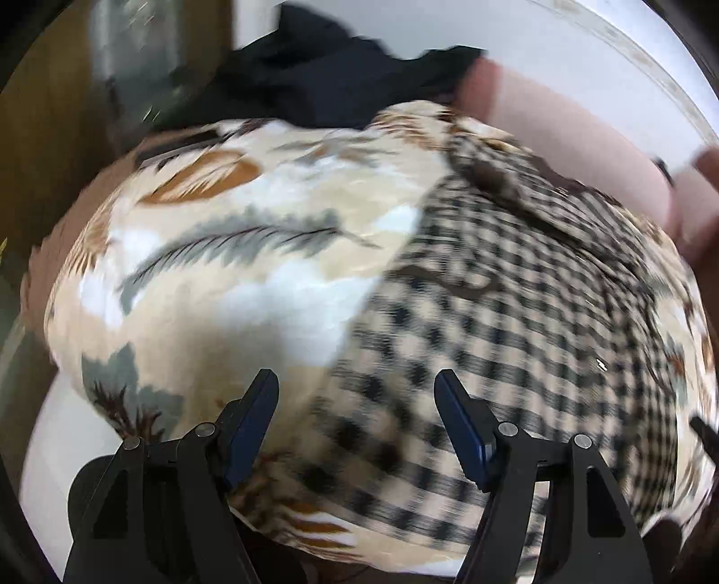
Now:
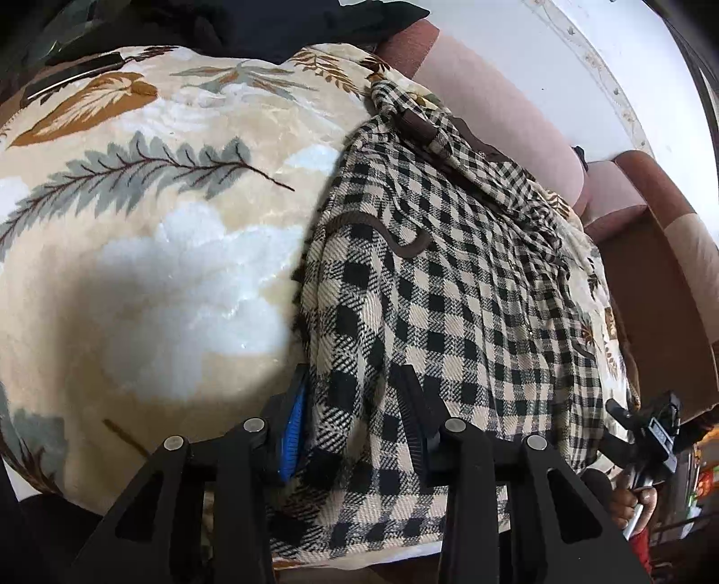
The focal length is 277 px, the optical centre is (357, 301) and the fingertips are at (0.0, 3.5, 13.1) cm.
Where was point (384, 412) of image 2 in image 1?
[427, 420]
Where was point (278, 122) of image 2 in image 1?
[365, 191]
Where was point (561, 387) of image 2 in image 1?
[632, 423]
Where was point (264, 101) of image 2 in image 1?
[351, 173]
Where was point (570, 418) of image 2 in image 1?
[635, 454]
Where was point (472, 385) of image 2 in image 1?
[524, 411]
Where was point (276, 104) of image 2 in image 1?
[362, 175]
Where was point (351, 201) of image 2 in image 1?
[416, 257]
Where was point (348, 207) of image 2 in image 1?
[410, 261]
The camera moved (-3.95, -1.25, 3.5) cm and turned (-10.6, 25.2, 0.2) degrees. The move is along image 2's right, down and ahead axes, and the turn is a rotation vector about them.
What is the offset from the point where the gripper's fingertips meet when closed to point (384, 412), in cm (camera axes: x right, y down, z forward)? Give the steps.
Same point in image 1: (427, 420)
Lens distortion: small
Corrected for the turn = (427, 420) rotated by (10.6, -25.2, -0.2) degrees = (303, 361)
Parallax in x = 303 − 384 = -81 px
Pixels from centre = 303 − 357 = -54 px
Depth = (focal length × move right − pixels from centre × move ahead) / parallax = (277 × (-3.95) − (-54) × 3.5) / (-81) = (-1094.15 − (-189)) / (-81) = -905.15 / (-81) = 11.2 cm
Right of the camera ≈ 1.1 cm
Down from the camera ≈ 4.7 cm
Offset = (right, down, depth) − fingertips = (1.1, 4.7, 11.2) − (0.0, 3.5, 13.1) = (1.1, 1.2, -1.9) cm
Between the fingers? yes
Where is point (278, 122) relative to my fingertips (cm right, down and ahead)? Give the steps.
Same point in image 1: (365, 191)
Lens distortion: too large to triangulate
Estimated depth ≈ 18.1 cm
Right of the camera ≈ -6.3 cm
Down from the camera ≈ -14.2 cm
Offset = (right, down, depth) − fingertips = (-6.3, -14.2, 18.1) − (0.0, 3.5, 13.1) = (-6.3, -17.7, 5.0) cm
Between the fingers? no
